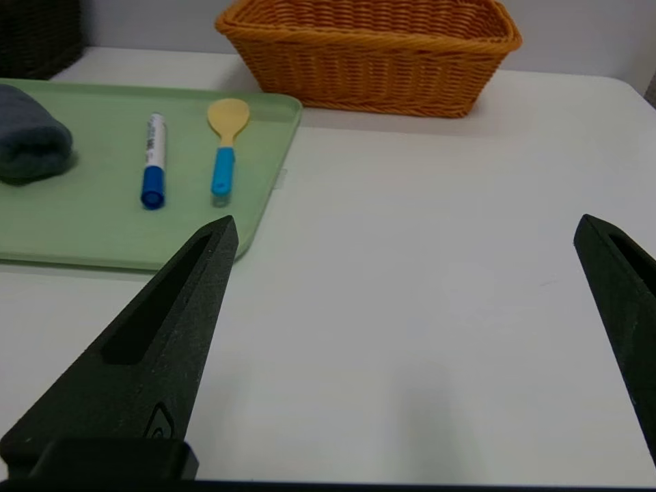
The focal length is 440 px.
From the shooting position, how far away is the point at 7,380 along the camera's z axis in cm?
23.1

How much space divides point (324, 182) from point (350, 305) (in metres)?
0.136

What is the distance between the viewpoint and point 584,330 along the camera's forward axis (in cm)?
24.3

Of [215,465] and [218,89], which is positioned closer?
[215,465]

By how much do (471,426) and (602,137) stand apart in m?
0.363

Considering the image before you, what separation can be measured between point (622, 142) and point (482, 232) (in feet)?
0.755

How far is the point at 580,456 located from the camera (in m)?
0.189

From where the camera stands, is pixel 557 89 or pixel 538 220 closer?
pixel 538 220

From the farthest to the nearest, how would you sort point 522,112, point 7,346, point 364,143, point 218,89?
point 218,89, point 522,112, point 364,143, point 7,346

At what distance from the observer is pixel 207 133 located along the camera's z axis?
0.423 m

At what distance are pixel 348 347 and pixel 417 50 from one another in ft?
0.949

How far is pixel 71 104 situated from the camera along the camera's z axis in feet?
1.563

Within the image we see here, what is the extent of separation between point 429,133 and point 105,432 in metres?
0.413

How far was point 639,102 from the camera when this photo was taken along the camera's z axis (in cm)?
49.5

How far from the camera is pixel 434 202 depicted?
34.2cm

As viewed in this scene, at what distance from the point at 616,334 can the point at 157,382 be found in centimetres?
9.3

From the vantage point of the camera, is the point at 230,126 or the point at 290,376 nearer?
the point at 290,376

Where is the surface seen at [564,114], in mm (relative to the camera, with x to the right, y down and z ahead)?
(261, -146, 468)

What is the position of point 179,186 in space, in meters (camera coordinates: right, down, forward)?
(-0.115, -0.046, 0.358)

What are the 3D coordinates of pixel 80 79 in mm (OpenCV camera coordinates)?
(-287, -195, 543)

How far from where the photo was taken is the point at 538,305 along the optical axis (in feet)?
0.848

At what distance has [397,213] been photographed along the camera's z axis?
0.331 meters

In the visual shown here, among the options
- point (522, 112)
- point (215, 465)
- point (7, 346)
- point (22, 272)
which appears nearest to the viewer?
point (215, 465)
